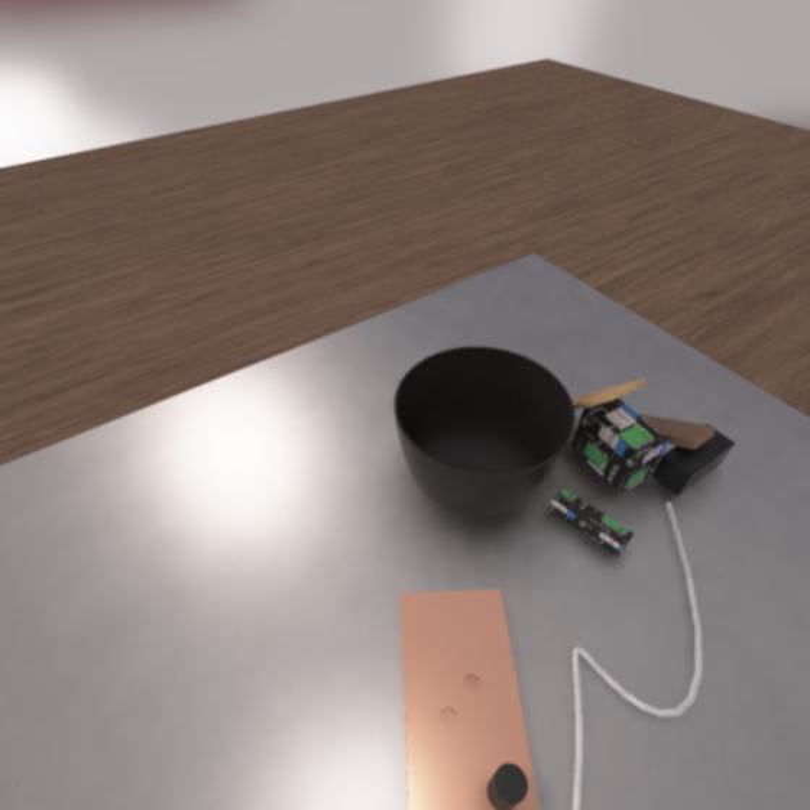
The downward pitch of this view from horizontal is 46°.
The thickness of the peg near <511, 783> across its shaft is 0.025 m.
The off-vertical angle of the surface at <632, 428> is 90°.
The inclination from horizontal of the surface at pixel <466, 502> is 80°.
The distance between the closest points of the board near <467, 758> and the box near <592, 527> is 0.130 m.
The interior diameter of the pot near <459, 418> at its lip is 0.211 m.
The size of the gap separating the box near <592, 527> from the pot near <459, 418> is 0.020 m.
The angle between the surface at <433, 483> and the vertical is 9°.
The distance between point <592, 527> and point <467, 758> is 0.275 m.
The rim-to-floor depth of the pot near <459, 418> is 0.095 m.
